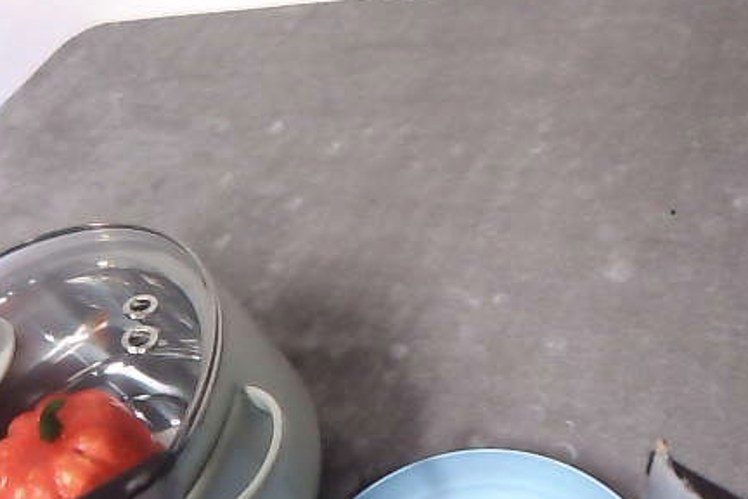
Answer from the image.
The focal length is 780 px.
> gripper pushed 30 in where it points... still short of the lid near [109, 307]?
No
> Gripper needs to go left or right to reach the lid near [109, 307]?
Left
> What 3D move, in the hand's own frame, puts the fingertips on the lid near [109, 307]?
6.9 in to the left, 3.3 in down, 12.3 in forward
